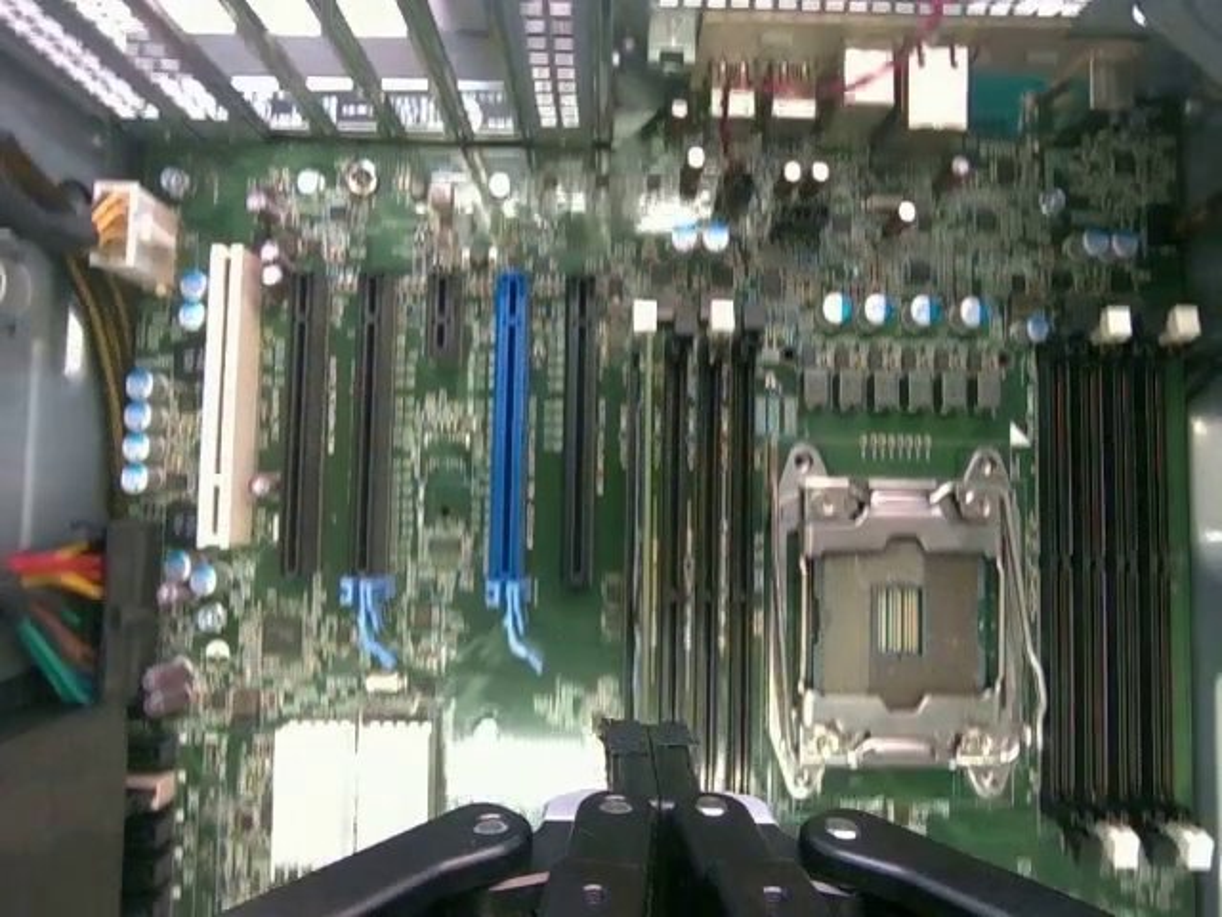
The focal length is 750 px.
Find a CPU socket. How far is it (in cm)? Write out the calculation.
Pixel: (902, 644)
Edges: (904, 481), (907, 767)
Apparent span = √((907 − 904)² + (767 − 481)²) = 286 px
True span ≈ 8.3 cm
Distance = focal length × true span ÷ apparent span = 750 × 8.3 ÷ 286 = 21.8 cm
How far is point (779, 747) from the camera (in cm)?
21.9
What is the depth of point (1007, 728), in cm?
21.8
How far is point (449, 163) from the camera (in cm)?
23.0
